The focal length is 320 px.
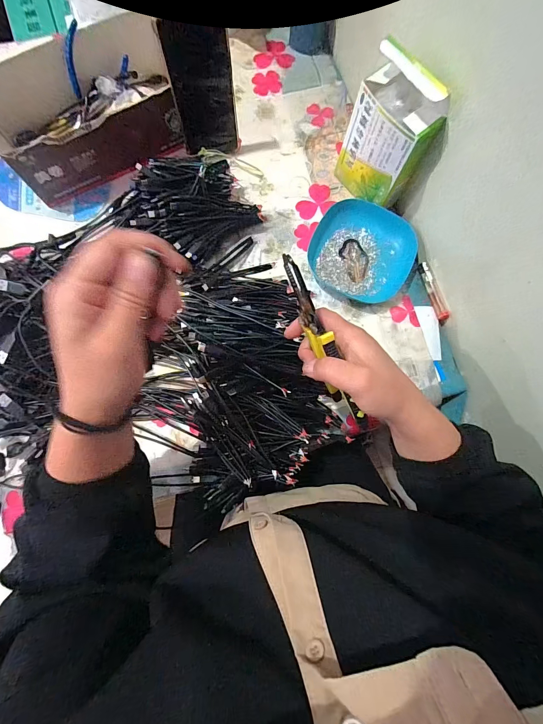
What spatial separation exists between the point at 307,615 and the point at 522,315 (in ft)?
1.143

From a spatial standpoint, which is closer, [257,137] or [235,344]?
[235,344]

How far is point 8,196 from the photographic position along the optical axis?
460 mm

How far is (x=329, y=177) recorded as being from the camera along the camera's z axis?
484 mm

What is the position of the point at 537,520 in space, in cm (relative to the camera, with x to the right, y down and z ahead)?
(23.2, 13.8, 27.8)

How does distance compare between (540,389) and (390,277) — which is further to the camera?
(390,277)

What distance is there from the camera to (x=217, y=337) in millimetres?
364

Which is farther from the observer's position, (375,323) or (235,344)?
(375,323)

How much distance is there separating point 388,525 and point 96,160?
1.834 feet

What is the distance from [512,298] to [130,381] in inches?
15.37

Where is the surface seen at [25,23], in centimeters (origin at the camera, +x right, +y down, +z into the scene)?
(-46.1, -63.5, 59.9)

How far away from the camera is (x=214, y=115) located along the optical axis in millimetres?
480

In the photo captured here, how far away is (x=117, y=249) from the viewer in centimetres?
18.4

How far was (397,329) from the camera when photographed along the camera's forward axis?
443mm

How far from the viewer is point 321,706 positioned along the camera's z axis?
0.173 metres

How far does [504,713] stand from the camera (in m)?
0.125

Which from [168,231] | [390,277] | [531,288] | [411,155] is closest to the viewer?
[531,288]

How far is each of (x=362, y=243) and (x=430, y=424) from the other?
295 millimetres

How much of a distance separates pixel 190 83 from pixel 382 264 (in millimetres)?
381

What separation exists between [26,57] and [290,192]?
1.270ft

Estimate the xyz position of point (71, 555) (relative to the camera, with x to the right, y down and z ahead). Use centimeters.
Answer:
(-16.8, 16.2, 26.8)

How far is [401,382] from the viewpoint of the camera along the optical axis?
27.3 centimetres

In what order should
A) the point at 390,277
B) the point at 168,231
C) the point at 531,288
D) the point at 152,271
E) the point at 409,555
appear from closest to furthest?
the point at 152,271
the point at 409,555
the point at 531,288
the point at 168,231
the point at 390,277
